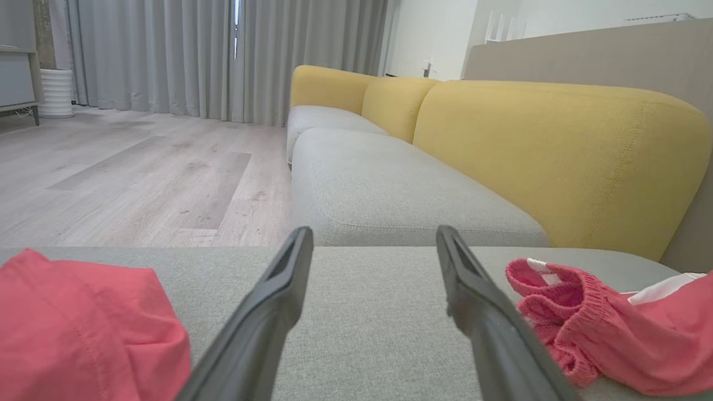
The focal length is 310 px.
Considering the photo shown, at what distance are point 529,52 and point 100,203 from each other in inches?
72.36

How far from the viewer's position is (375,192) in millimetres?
687

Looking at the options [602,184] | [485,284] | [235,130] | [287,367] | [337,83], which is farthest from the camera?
[235,130]

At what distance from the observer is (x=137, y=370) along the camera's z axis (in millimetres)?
176

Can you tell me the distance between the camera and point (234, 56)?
317.2 cm

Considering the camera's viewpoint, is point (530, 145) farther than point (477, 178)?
No

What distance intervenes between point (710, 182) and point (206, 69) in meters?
3.61

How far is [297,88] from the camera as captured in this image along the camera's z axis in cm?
264.1

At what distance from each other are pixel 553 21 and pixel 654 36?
804 millimetres

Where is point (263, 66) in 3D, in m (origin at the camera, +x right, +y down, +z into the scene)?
(-0.933, -1.350, 3.248)

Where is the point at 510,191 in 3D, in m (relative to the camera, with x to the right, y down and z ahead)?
(0.452, -0.027, 0.895)

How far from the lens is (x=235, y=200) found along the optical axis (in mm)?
1430

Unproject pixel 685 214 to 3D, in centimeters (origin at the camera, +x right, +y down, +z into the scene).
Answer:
(81.3, 3.4, 70.4)

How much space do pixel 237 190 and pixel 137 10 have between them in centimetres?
254.6

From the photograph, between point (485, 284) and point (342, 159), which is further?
point (342, 159)

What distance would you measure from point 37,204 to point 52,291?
1.39 meters

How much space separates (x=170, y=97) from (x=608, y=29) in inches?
137.13

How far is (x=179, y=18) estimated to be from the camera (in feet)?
9.77

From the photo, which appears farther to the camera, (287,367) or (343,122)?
(343,122)

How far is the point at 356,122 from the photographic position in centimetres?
199.6

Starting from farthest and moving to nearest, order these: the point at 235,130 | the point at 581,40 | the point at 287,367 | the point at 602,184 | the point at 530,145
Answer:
the point at 235,130
the point at 581,40
the point at 530,145
the point at 602,184
the point at 287,367

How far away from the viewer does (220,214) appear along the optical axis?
1275mm

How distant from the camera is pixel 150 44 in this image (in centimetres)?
298.7
